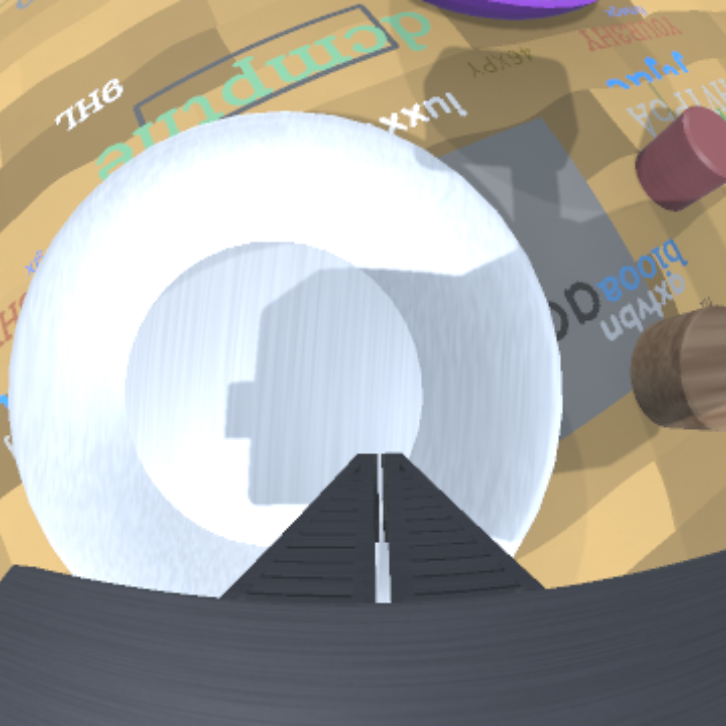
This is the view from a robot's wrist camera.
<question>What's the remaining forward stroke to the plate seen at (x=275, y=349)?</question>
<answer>0.021m.</answer>
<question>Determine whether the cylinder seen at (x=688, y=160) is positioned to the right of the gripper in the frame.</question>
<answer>Yes.</answer>
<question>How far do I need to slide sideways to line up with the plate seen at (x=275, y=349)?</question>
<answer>Left 0.028m.</answer>
